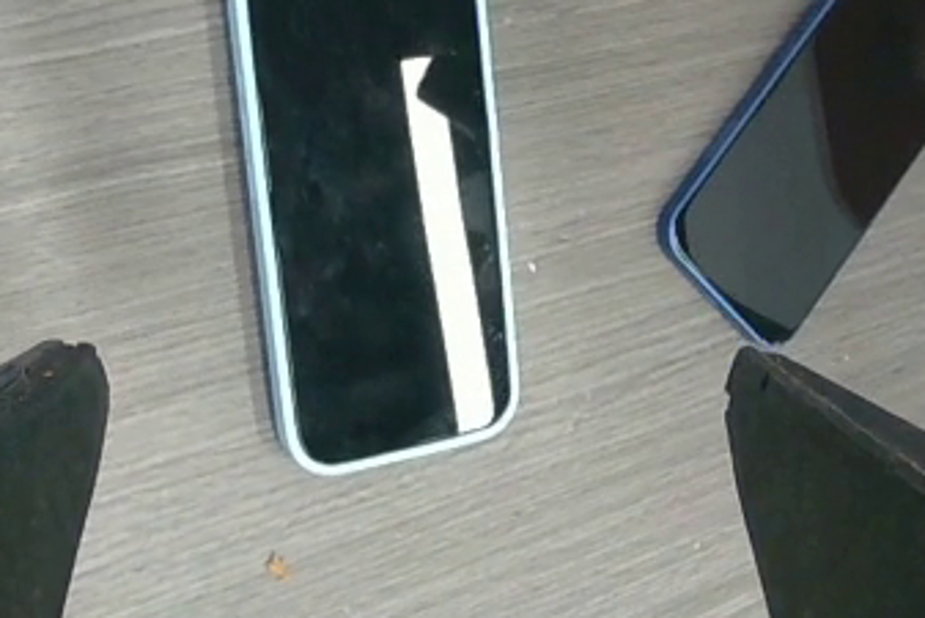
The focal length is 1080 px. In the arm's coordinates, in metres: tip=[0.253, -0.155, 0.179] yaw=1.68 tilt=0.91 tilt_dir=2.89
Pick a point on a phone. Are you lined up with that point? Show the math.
Phone: at (360, 39)
Spot straight below the gripper: (172, 275)
Offset right in the image ~ 0.050 m
Offset up in the image ~ 0.066 m
Image right, in the arm's axes = (cos(yaw), sin(yaw)) = (cos(1.68), sin(1.68)) = (-0.109, 0.994)
Image up, in the arm's axes = (-sin(yaw), cos(yaw)) = (-0.994, -0.109)
Move = offset right * image right + offset up * image up = 0.050 * (-0.109, 0.994) + 0.066 * (-0.994, -0.109) = (-0.071, 0.043) m
Goal = tip + move = (0.253, -0.155) + (-0.071, 0.043) = (0.182, -0.112) m
Distance to move = sqrt((-0.071)**2 + 0.043**2) = 0.083 m
Lined up (within 0.02 m)? 0.083 >= 0.02, so no
